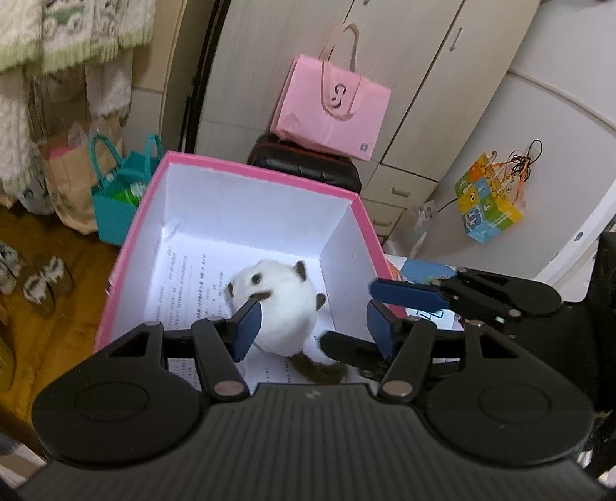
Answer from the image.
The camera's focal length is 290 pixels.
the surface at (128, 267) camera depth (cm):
16.3
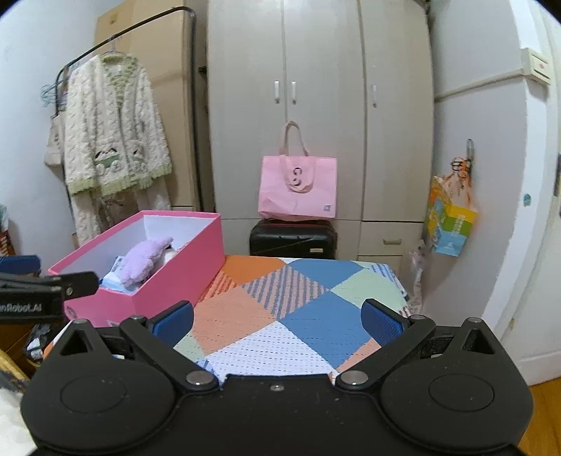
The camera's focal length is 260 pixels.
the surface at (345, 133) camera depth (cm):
105.7
